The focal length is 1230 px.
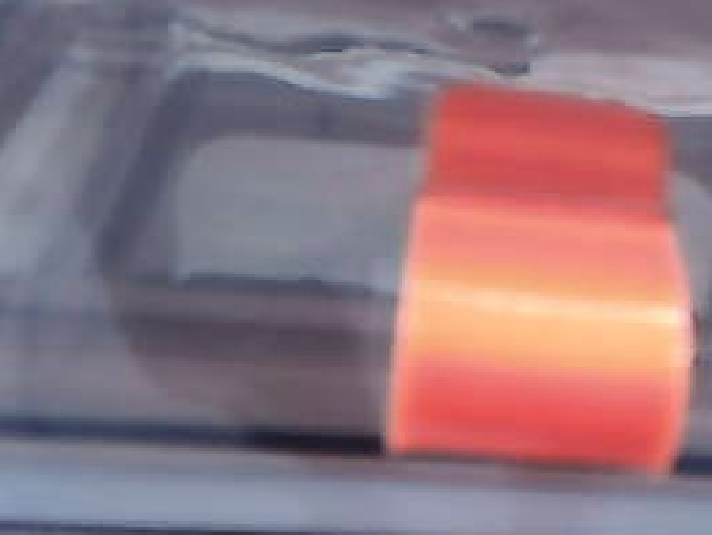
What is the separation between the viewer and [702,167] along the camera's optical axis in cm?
8.0

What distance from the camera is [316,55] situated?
0.252 feet

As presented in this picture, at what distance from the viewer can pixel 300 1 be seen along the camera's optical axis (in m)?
0.075

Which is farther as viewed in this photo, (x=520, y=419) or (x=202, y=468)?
(x=202, y=468)

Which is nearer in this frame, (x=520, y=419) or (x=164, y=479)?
(x=520, y=419)

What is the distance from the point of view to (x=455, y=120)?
7.7 centimetres

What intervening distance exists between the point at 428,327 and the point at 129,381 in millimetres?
28

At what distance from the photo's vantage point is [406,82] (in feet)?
0.254

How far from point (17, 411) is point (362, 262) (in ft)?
0.084

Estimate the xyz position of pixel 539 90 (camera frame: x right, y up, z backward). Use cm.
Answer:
(1.1, 1.1, -7.7)

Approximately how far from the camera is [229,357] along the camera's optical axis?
8.6 cm

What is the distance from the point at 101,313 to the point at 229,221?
0.43 inches

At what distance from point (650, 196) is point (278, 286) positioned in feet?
0.084

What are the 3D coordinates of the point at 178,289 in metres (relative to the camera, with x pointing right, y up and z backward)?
(-0.011, -0.001, -0.084)

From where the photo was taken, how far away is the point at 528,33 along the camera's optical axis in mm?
75

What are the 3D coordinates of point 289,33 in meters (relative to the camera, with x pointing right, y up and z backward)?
(-0.004, 0.014, -0.076)

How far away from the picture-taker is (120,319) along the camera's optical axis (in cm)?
8.6

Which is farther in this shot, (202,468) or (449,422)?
(202,468)

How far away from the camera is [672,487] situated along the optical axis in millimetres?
90
